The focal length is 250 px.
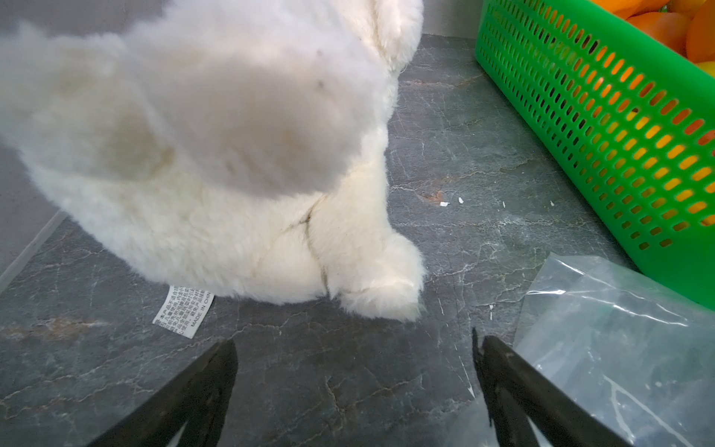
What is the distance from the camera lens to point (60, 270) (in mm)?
153

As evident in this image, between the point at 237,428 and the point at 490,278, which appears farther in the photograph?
the point at 490,278

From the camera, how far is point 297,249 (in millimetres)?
126

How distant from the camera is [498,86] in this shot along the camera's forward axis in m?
0.275

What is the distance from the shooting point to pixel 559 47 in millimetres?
193

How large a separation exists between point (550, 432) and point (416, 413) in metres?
0.076

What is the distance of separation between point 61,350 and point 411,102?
29.9cm

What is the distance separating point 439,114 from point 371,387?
224 millimetres

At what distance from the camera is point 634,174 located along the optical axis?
0.158 meters

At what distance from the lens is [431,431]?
0.120 meters

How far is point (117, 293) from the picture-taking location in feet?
0.484

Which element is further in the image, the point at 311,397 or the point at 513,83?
the point at 513,83

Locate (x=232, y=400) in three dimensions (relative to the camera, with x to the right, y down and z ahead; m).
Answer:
(-0.061, 0.086, 0.123)

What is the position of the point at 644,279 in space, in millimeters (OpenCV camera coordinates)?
(189, 41, 164)

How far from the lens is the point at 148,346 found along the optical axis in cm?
13.4

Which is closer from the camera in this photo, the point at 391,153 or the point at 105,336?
the point at 105,336

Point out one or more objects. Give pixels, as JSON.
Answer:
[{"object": "plush dog", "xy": [216, 154]}]

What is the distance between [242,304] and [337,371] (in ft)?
0.215
